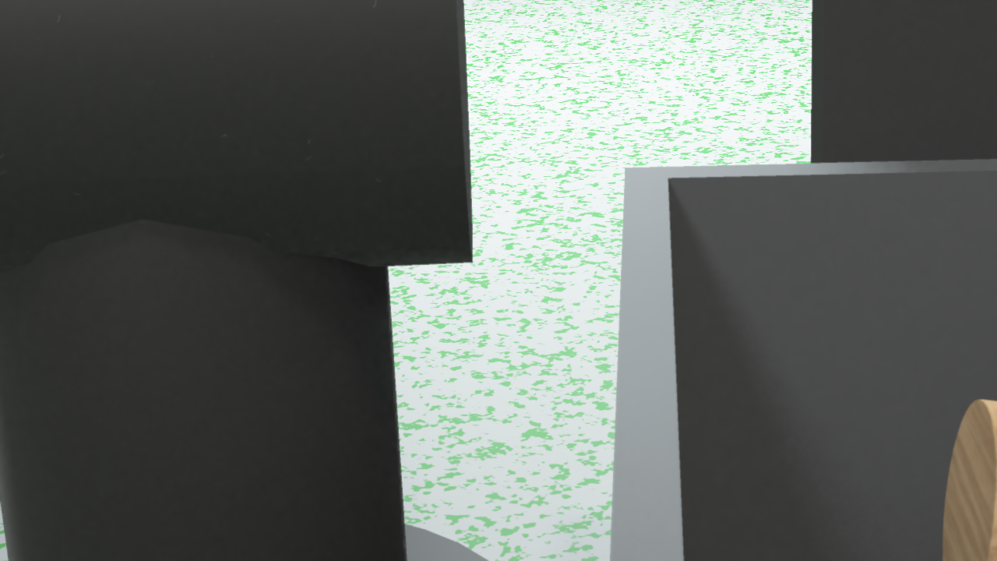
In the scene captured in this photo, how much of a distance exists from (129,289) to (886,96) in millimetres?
203

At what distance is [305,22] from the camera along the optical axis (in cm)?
31.0

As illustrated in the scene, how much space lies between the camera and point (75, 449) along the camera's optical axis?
0.35m

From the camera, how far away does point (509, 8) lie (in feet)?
4.15

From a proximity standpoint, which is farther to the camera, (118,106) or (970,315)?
(970,315)

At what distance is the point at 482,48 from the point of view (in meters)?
1.14

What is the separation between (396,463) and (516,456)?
0.640 ft

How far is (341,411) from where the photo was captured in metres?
0.36

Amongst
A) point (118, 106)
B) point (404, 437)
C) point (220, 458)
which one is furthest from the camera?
point (404, 437)

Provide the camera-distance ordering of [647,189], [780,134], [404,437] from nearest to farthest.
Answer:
[647,189] < [404,437] < [780,134]

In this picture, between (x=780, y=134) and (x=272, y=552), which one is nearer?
(x=272, y=552)

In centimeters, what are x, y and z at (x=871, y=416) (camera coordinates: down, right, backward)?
(3.0, 8.2, -42.6)

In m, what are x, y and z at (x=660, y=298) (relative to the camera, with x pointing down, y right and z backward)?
(0.003, 0.028, -0.338)

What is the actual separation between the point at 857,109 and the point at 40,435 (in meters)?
0.21

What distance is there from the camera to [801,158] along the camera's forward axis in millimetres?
879

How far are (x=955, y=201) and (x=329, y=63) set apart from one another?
0.16m

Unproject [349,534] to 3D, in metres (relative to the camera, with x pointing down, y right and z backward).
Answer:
(0.048, -0.028, -0.367)

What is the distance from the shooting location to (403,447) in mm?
584

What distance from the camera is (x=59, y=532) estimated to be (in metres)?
0.36

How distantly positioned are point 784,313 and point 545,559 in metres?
0.12

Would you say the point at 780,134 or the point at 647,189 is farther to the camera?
the point at 780,134

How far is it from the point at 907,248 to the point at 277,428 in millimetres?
146

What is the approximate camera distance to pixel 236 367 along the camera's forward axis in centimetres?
34.4
